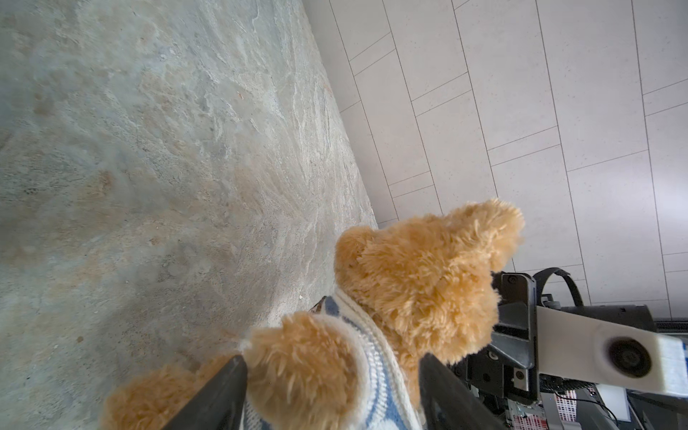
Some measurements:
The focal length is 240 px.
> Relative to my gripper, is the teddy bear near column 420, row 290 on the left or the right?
right
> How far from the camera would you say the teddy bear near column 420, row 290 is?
12.3 cm
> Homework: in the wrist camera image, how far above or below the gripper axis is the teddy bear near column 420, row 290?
up: 0.6 cm
